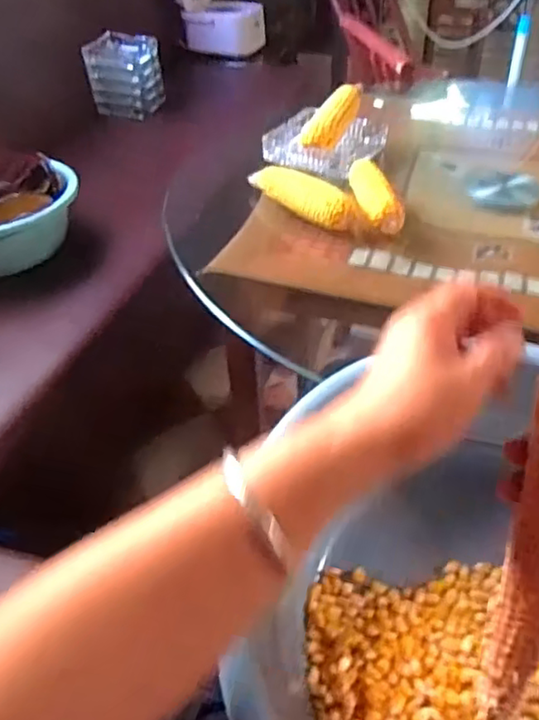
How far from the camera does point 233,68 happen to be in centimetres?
195.1

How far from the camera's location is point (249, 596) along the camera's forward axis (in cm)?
29.8

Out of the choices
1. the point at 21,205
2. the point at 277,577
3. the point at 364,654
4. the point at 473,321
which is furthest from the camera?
the point at 21,205

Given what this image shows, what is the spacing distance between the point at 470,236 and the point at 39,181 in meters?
0.743

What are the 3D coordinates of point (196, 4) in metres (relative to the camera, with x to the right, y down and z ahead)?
(-0.236, -1.142, 1.834)

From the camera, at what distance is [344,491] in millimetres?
307

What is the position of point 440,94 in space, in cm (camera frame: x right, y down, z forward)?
(64.7, -100.8, 213.3)

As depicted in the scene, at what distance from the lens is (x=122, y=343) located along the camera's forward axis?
0.872 m

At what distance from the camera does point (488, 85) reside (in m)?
2.231

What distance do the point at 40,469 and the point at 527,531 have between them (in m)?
0.644

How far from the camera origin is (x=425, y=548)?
19.29 inches

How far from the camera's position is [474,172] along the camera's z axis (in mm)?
860

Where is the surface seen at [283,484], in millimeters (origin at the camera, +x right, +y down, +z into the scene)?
(8, 57, 294)

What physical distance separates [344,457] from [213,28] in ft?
6.180

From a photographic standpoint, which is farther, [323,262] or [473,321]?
[323,262]

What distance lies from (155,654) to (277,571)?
0.062 m

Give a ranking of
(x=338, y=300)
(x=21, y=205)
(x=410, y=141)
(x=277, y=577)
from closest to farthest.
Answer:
1. (x=277, y=577)
2. (x=338, y=300)
3. (x=410, y=141)
4. (x=21, y=205)

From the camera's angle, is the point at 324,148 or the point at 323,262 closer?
the point at 323,262

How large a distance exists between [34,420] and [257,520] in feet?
2.020

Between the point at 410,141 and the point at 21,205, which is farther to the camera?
the point at 21,205

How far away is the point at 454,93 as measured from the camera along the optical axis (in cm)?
209.0

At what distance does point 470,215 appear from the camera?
78.8cm

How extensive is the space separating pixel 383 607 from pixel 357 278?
0.354 meters
